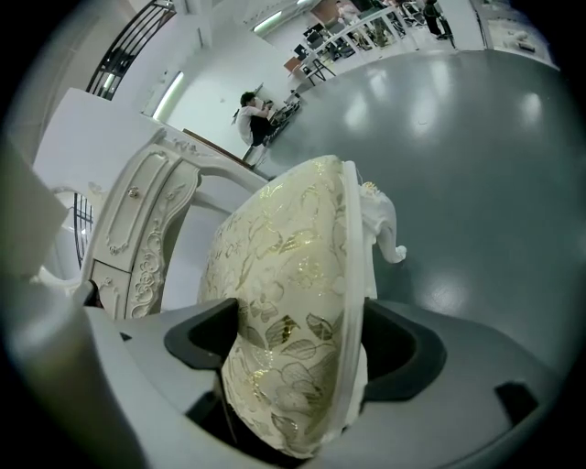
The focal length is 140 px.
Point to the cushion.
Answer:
[283,302]

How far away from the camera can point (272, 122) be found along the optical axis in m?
1.925

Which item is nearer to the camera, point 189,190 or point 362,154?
point 189,190

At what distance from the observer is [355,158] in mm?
641

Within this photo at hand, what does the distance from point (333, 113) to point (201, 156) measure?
1.143 meters

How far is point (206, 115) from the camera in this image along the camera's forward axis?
2.246 meters

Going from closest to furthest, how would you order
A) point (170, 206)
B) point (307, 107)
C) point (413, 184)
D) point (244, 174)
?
point (170, 206) < point (413, 184) < point (244, 174) < point (307, 107)

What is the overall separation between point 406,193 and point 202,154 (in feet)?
2.582

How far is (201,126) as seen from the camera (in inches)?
91.91

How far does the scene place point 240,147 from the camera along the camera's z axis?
2989 mm

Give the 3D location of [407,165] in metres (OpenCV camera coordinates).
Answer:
(0.443, -0.268, 0.430)

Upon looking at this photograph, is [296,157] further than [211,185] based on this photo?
Yes

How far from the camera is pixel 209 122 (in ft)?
7.723

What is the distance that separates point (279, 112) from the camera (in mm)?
2044

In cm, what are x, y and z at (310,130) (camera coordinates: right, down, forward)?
(14.2, -97.7, 114.6)

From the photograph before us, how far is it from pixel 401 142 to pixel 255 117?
210.1 centimetres

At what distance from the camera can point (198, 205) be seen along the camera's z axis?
703 millimetres

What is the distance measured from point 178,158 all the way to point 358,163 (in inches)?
30.29
